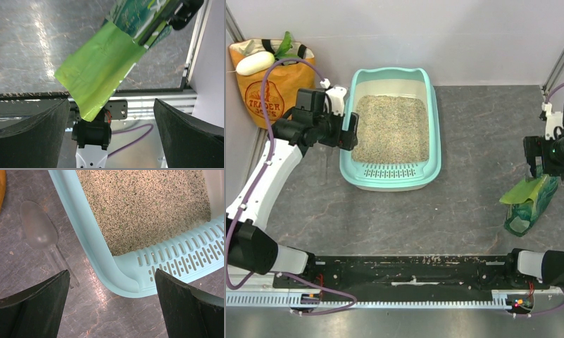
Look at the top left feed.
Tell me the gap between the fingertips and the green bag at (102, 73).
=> 72 millimeters, roughly.
